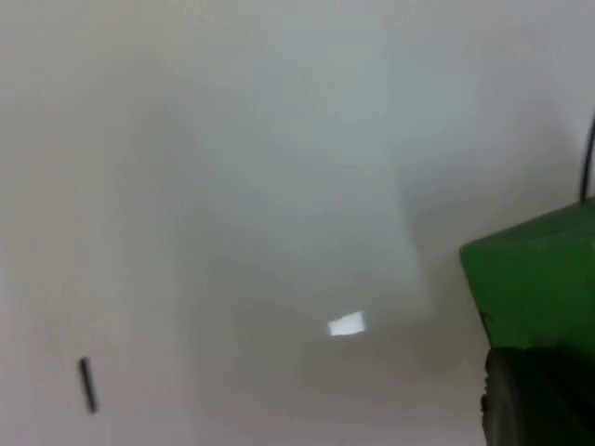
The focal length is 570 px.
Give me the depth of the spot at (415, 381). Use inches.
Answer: Close to 5.7 inches.
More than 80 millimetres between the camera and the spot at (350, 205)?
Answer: yes
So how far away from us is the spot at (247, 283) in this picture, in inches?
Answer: 5.5 inches or so.
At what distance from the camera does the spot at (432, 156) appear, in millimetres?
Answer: Approximately 150 millimetres.
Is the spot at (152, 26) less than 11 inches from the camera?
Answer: yes
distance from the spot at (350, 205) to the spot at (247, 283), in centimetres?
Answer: 3.3 centimetres
